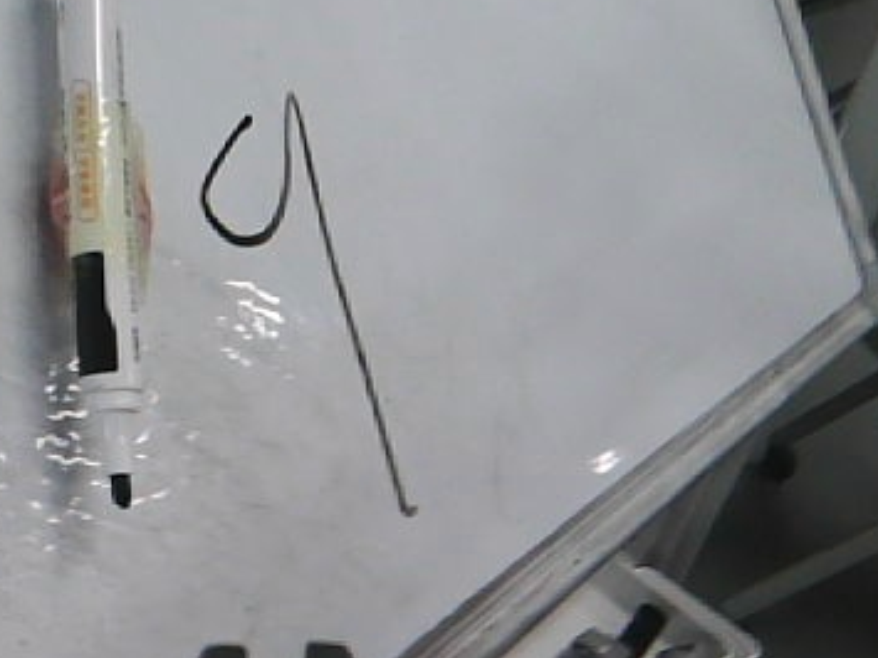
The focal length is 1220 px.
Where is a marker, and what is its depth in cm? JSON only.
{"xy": [100, 176], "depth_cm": 28.6}
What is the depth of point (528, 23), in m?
0.46
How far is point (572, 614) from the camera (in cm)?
63.3
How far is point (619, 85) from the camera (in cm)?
50.1
